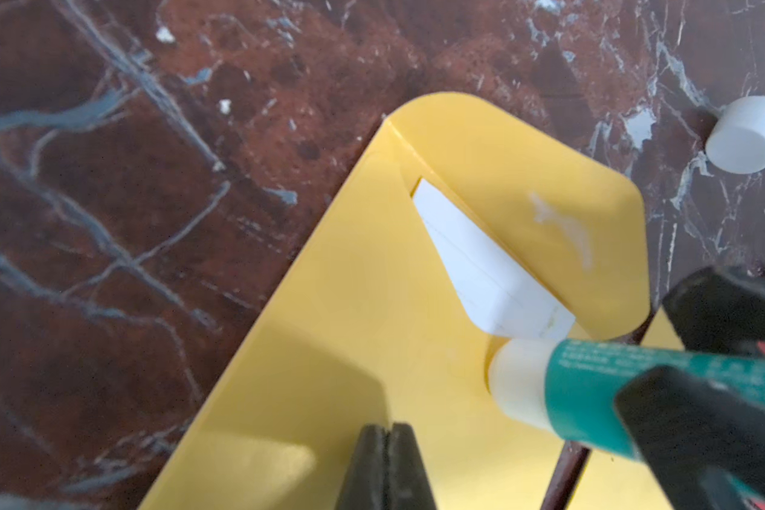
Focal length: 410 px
Query: Project the centers of the yellow envelope at (x=342, y=332) and the glue stick at (x=592, y=395) onto the image's horizontal axis. Which end of the resulting interval, left or right, comes from the glue stick at (x=592, y=395)?
Result: right
Query: Suppose the picture is mirrored left-to-right. Is the glue stick at (x=592, y=395) then to the left or right of the yellow envelope at (x=342, y=332)?
Result: left
